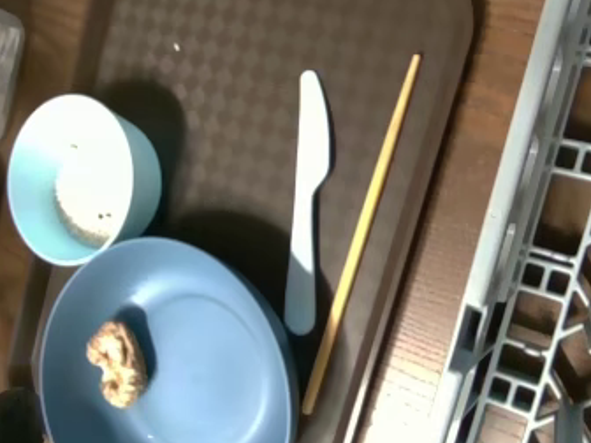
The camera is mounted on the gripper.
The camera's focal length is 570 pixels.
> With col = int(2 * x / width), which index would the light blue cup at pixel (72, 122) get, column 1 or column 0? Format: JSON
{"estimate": "column 0"}
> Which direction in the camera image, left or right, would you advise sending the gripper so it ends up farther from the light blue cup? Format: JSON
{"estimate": "right"}
